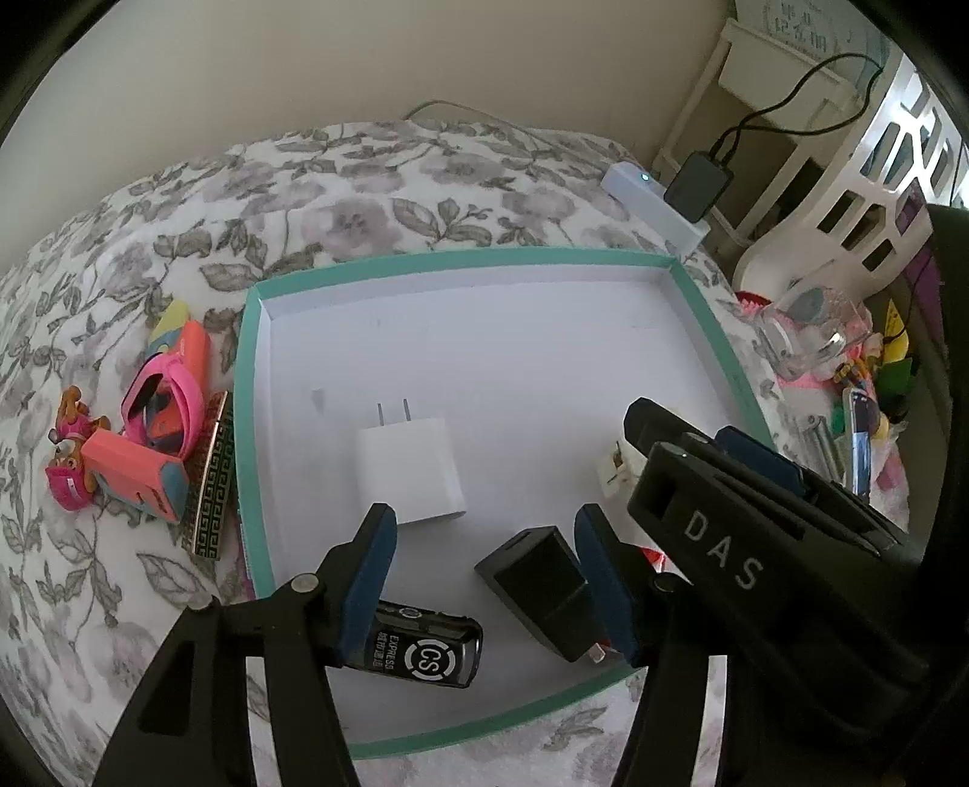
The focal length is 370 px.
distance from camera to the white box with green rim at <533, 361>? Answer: About 21.4 cm from the camera.
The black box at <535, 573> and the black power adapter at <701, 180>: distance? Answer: Best guess: 34.4 cm.
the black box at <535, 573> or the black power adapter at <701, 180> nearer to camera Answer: It's the black box.
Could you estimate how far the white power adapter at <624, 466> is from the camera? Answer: About 17.3 cm from the camera.
